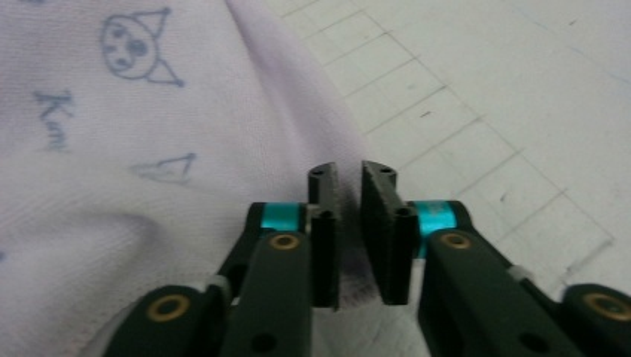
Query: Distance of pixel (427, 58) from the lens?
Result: Pixel (427, 58) sits about 5.4 inches away.
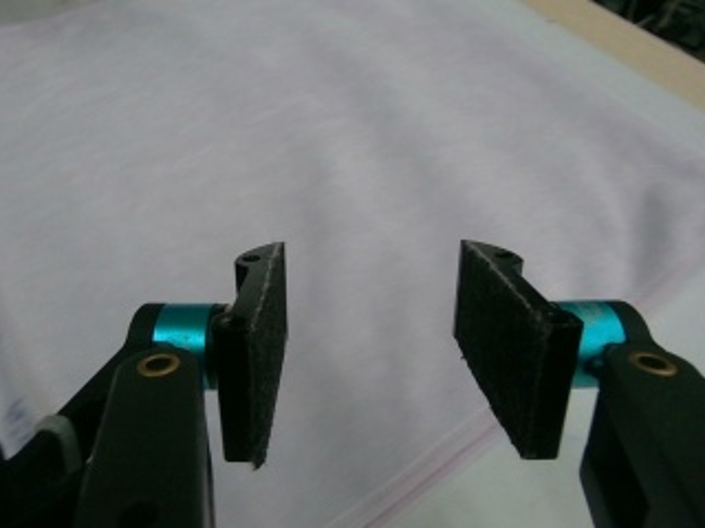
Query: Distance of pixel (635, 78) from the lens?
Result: Pixel (635, 78) sits about 11.5 inches away.
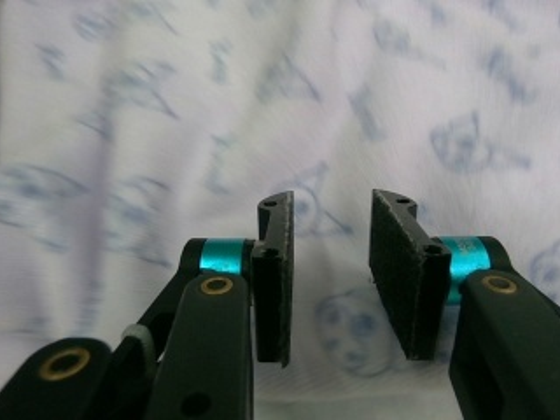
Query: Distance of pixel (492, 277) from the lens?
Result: Pixel (492, 277) sits about 2.8 inches away.
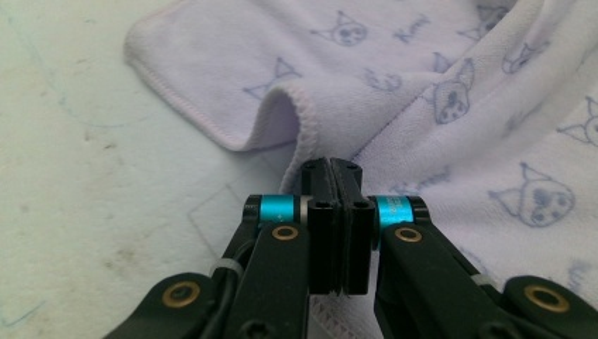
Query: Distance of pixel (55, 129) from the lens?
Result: Pixel (55, 129) sits about 5.8 inches away.
